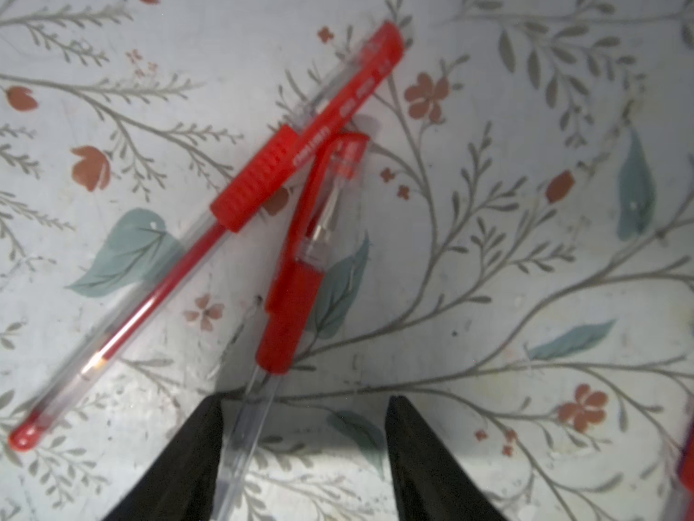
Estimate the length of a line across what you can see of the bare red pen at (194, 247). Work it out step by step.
True size ≈ 15.9 cm
Edges: (9, 441), (401, 33)
Size in the image = √((401 - 9)² + (441 - 33)²) = 566 px
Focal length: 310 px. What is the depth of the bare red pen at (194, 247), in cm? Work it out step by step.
Depth = focal length · true size / size in the image = 310 · 15.9 / 566 = 8.7 cm
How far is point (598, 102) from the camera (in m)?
0.091
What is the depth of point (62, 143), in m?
0.086
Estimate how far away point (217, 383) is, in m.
0.095
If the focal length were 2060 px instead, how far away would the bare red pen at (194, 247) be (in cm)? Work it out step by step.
Depth = focal length · true size / size in the image = 2060 · 15.9 / 566 = 57.9 cm
